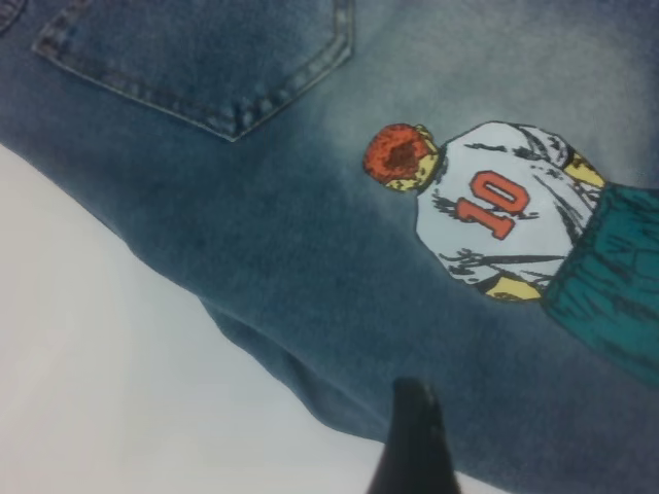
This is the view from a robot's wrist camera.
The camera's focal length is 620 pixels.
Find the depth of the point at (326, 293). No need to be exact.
Approx. 9in
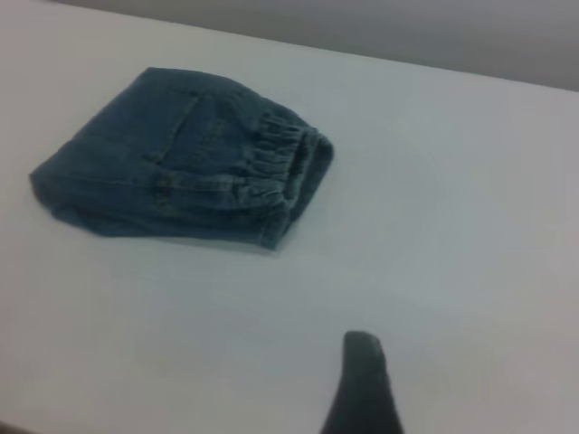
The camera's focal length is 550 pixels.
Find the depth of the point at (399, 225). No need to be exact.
Approx. 23in
